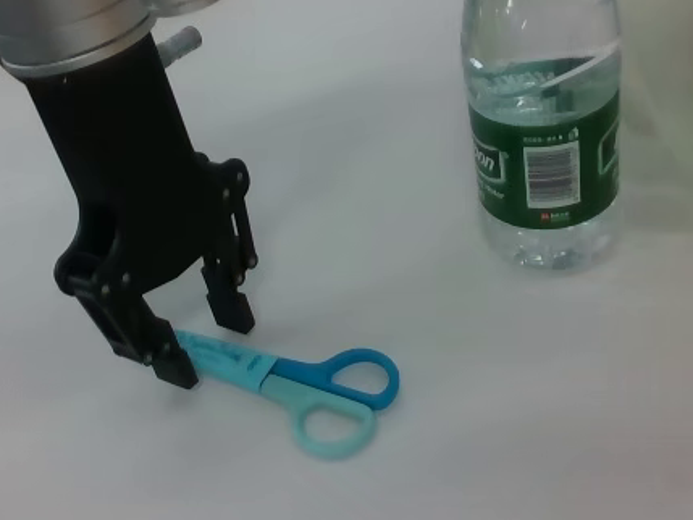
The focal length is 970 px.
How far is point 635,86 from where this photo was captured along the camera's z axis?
19.59 inches

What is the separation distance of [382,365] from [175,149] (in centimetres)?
13.1

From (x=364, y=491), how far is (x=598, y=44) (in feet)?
0.616

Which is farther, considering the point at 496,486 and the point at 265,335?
the point at 265,335

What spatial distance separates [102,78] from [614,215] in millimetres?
231

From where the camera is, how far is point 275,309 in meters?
0.454

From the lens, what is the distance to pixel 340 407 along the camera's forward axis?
399 mm

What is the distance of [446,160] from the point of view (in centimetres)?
51.5

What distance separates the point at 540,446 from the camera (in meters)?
0.373

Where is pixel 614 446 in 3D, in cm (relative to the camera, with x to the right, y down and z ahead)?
(9.8, 6.8, 36.8)

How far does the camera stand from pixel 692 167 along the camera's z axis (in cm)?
46.6

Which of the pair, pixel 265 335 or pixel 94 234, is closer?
pixel 94 234

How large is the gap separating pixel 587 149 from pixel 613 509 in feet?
0.446

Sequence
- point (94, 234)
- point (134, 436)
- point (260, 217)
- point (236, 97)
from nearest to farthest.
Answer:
point (94, 234)
point (134, 436)
point (260, 217)
point (236, 97)

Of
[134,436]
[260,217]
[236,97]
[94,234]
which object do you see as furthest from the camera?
[236,97]

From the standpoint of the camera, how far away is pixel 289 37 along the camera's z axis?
0.647 m

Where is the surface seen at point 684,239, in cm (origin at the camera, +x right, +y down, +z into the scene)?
(14.8, -0.9, 44.1)

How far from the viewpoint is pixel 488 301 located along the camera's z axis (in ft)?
1.423

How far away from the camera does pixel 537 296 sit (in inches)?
16.97

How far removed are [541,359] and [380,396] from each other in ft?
0.221

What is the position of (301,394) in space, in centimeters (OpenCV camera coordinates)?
(-1.9, 5.6, 40.8)

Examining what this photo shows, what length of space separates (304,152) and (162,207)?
198 mm
